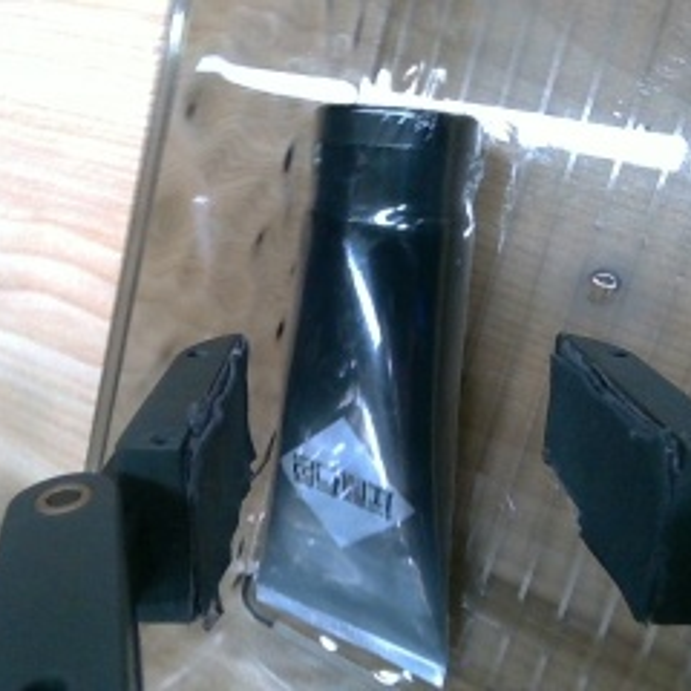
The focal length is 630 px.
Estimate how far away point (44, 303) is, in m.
0.229
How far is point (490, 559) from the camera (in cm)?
16.9
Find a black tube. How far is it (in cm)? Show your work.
Position in the image: (378, 404)
Endpoints: (287, 390), (451, 398)
Size in the image = √((451 - 287)² + (398 - 390)²) = 164 px
Physical size ≈ 4.0 cm
Depth = focal length · physical size / size in the image = 630 · 4.0 / 164 = 15.4 cm
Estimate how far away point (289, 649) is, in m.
0.198
